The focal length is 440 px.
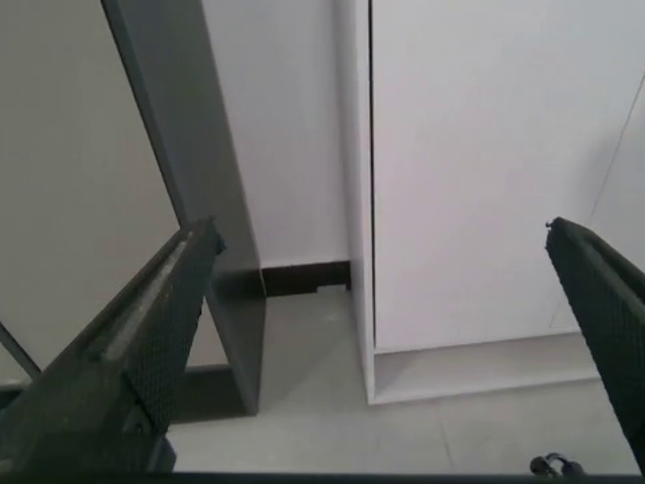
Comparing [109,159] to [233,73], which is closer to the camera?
[109,159]

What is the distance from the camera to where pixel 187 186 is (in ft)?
1.687

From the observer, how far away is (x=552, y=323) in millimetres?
647

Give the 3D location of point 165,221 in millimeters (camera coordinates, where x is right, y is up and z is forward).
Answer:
(-174, 23, 502)

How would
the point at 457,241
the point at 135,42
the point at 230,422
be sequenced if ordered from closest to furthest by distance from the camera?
the point at 135,42, the point at 457,241, the point at 230,422

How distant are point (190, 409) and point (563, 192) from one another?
65.4 cm

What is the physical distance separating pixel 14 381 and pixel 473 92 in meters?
0.713

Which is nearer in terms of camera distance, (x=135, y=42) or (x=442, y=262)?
(x=135, y=42)

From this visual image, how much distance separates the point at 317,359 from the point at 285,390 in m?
0.083

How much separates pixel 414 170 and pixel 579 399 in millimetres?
533

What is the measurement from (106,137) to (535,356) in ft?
2.327

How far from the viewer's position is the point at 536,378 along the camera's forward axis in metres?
0.713

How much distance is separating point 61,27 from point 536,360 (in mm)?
782

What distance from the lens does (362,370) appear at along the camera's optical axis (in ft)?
2.605

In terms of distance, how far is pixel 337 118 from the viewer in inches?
29.19

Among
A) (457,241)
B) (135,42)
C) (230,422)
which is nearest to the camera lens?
(135,42)

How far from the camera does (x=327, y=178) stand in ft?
2.642

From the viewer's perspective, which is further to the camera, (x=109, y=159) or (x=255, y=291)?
(x=255, y=291)

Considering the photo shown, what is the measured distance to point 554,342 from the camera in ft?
2.444

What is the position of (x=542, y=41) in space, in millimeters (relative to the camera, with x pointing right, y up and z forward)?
(210, 192, 406)

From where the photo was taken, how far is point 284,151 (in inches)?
30.50

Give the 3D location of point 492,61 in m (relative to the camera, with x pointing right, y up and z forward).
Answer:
(0.165, 0.176, 0.417)

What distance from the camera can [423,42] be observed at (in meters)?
0.406
